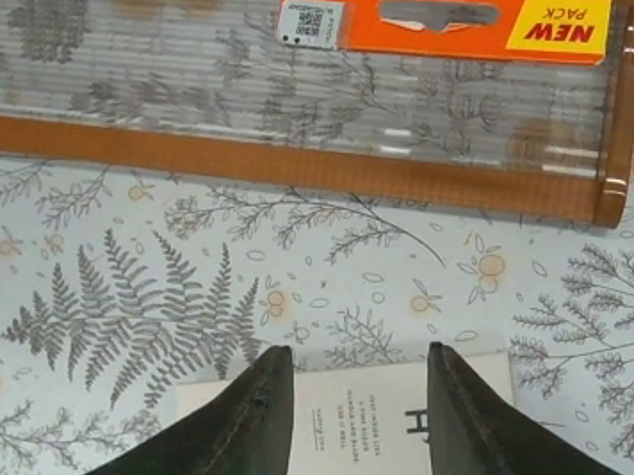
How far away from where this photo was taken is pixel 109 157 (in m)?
0.396

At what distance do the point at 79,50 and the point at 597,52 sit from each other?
13.37 inches

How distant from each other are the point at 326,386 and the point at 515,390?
9.6cm

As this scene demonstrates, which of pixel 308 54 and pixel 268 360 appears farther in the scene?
pixel 308 54

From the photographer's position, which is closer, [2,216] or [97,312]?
[97,312]

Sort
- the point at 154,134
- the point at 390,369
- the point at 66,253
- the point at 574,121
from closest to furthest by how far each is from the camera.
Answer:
the point at 390,369 → the point at 574,121 → the point at 154,134 → the point at 66,253

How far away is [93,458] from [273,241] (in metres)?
0.157

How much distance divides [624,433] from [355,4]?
0.805ft

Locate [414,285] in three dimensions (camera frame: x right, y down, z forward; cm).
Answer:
(5.1, 2.5, 36.6)

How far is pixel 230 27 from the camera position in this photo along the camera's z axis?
1.373 feet

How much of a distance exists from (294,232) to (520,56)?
0.208 metres

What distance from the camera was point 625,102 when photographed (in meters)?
0.318

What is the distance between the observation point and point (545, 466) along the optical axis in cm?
8.1

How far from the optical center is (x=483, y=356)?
34.3cm

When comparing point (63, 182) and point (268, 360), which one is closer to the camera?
point (268, 360)

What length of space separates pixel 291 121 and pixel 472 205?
118mm

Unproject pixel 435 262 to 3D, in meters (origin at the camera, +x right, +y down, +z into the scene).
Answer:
(0.063, 0.013, 0.366)

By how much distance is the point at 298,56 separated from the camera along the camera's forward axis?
405 mm

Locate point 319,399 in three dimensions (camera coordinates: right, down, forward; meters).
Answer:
(0.001, 0.078, 0.333)

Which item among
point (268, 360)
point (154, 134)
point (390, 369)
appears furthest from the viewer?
point (154, 134)

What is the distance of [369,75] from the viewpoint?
1.288 feet

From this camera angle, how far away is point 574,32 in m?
0.194

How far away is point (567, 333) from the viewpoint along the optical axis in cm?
34.3
